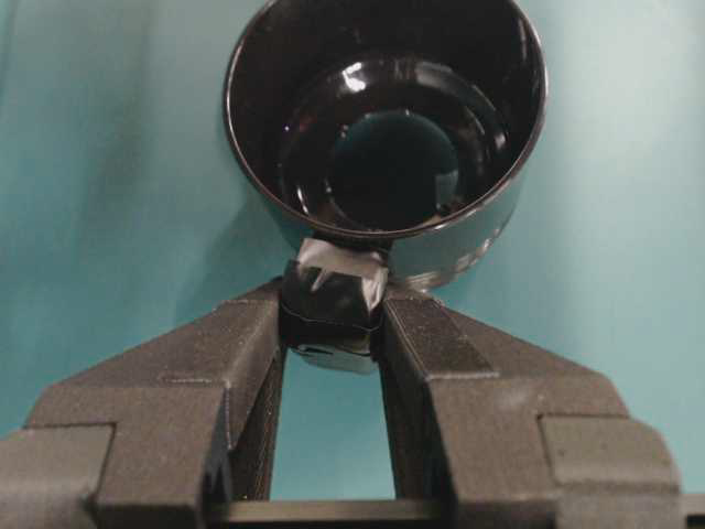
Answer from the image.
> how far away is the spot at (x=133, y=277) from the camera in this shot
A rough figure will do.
21 cm
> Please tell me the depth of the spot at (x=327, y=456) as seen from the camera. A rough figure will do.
19 cm
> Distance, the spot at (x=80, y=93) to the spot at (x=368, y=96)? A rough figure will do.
10 cm
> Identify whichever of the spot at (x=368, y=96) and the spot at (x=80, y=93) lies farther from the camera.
The spot at (x=80, y=93)
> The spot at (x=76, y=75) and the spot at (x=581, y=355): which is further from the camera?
The spot at (x=76, y=75)
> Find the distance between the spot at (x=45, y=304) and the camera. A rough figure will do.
21 cm
